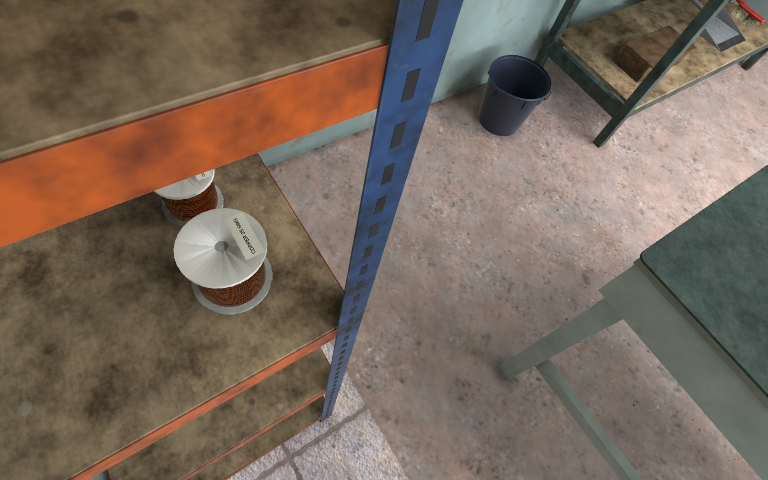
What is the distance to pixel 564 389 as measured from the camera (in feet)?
4.246

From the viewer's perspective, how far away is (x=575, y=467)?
1433 millimetres

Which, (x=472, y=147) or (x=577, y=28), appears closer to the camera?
(x=472, y=147)

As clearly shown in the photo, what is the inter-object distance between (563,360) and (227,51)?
65.78 inches

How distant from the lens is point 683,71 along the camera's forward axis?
214.5 cm

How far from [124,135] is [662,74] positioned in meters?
2.109

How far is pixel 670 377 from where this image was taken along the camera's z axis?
1633 mm

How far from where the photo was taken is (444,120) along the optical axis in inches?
82.47

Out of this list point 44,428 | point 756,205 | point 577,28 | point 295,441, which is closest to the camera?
point 44,428

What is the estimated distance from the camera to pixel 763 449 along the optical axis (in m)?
0.782

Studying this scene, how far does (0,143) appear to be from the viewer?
0.146 m

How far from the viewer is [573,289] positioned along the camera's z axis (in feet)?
5.752

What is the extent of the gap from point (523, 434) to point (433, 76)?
1.486 meters

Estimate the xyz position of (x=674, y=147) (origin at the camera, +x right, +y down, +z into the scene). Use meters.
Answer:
(1.465, -0.467, 2.241)

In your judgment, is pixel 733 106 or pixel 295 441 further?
pixel 733 106

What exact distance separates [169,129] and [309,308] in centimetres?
42.4

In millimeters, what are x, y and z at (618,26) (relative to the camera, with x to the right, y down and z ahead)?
(1187, -1081, 2249)

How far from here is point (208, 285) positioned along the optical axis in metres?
0.477

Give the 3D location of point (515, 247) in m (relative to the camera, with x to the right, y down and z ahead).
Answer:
(0.535, 0.031, 1.809)

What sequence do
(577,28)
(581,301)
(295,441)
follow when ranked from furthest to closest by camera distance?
(577,28), (581,301), (295,441)

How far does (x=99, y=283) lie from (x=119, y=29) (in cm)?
46.7

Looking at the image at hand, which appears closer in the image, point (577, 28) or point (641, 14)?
point (577, 28)

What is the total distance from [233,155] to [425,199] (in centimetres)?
167.8
